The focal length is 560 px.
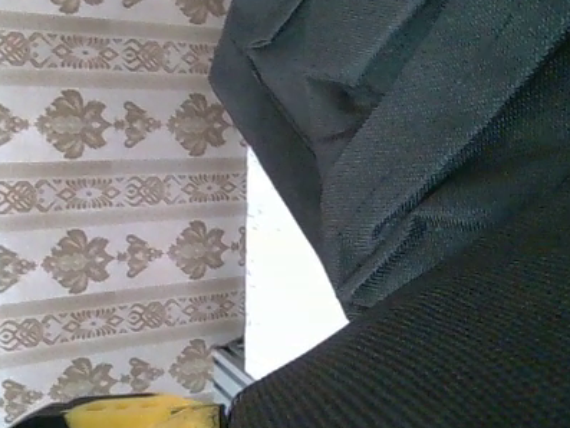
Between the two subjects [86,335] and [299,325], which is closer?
[299,325]

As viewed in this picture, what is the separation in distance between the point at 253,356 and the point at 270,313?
0.216ft

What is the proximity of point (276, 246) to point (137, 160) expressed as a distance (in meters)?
0.180

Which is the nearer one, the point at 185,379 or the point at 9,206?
the point at 9,206

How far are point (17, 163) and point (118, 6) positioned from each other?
18.6 cm

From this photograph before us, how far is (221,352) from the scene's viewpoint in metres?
0.660

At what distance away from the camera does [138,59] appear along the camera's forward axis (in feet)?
1.866

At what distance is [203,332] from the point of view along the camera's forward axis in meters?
0.659

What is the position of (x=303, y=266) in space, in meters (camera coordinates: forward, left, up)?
(0.493, -0.015, -0.046)

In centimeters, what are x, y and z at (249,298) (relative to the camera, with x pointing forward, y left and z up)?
(58.4, 3.8, -8.8)

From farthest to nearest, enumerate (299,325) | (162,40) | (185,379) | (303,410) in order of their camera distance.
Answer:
(185,379) → (162,40) → (299,325) → (303,410)

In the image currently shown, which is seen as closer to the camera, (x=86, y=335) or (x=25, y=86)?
(x=25, y=86)

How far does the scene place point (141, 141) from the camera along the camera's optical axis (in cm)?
58.4

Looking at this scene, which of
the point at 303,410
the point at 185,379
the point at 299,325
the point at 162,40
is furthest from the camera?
the point at 185,379

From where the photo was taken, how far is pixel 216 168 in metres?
0.636

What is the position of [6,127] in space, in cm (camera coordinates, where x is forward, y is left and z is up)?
(51.0, 26.6, 8.3)

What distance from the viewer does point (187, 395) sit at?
0.661 m

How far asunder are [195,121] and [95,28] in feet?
0.467

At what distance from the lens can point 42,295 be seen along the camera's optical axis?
0.552 metres

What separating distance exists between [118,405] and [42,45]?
414 millimetres

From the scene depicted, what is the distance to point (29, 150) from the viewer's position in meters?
0.525

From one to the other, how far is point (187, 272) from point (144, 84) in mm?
214

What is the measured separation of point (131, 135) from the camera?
577 mm
